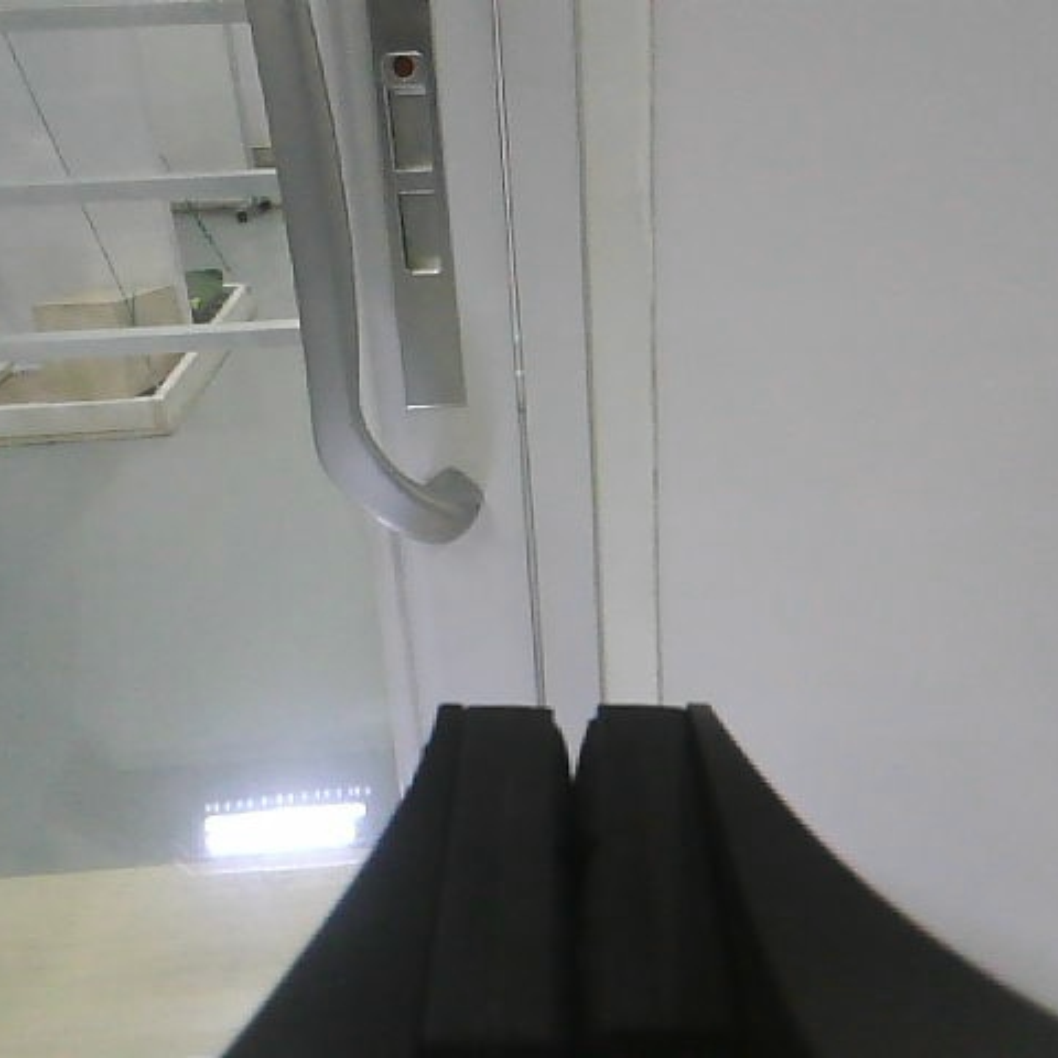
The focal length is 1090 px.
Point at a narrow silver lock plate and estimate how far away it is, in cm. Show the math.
Location: (406, 98)
Edge pixels: (387, 205), (447, 200)
Span in the image = √((447 - 387)² + (205 - 200)²) = 60 px
True span ≈ 2.5 cm
Distance from the camera = focal length × true span / span in the image = 1090 × 2.5 / 60 = 45.4 cm
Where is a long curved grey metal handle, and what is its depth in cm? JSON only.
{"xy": [430, 512], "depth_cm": 49.7}
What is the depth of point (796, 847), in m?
0.089
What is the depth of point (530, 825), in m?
0.091
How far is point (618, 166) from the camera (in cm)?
47.9
